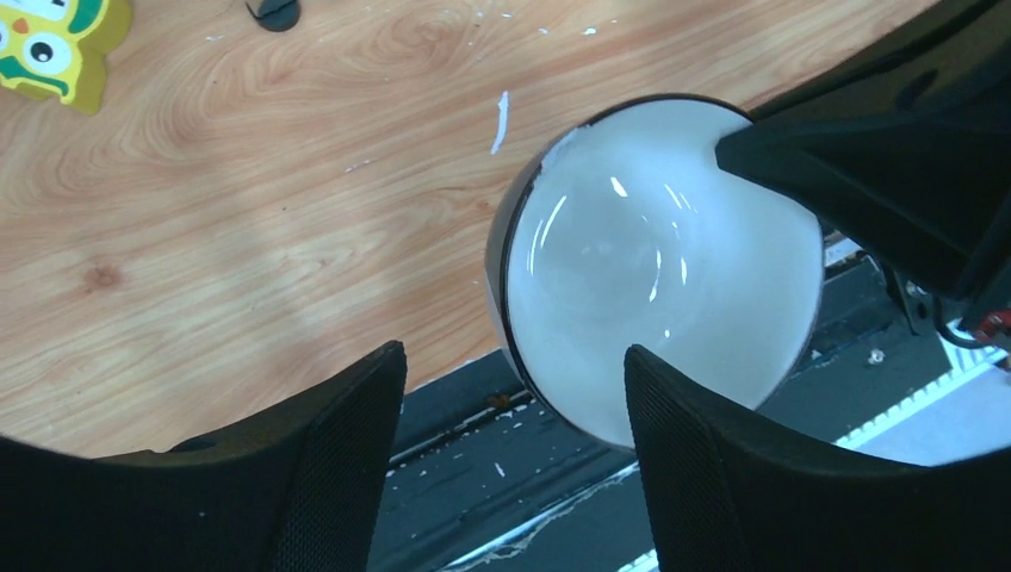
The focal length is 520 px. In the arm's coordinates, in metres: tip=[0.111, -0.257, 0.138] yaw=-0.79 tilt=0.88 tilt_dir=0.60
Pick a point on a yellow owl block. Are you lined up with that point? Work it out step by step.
Yellow owl block: pixel (61, 35)
Spot straight below the gripper: (512, 355)
Offset right in the picture ≈ -0.175 m
Offset up in the picture ≈ 0.122 m
Picture right, in the arm's axes = (cos(yaw), sin(yaw)) = (cos(-0.79), sin(-0.79)) = (0.704, -0.710)
Picture up, in the arm's axes = (-sin(yaw), cos(yaw)) = (0.710, 0.704)
Move = offset right × picture right + offset up × picture up = -0.175 × (0.704, -0.710) + 0.122 × (0.710, 0.704) = (-0.037, 0.210) m
Goal = tip + move = (0.111, -0.257) + (-0.037, 0.210) = (0.074, -0.047) m
Distance to move = √((-0.037)² + 0.210²) = 0.213 m
Lined up (within 0.02 m)? 0.213 ≥ 0.02, so no
